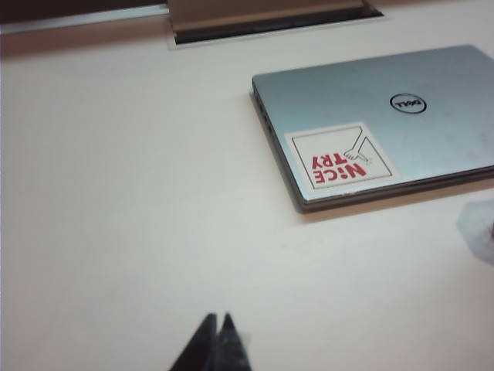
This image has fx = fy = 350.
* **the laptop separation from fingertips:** 35cm
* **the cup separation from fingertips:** 29cm
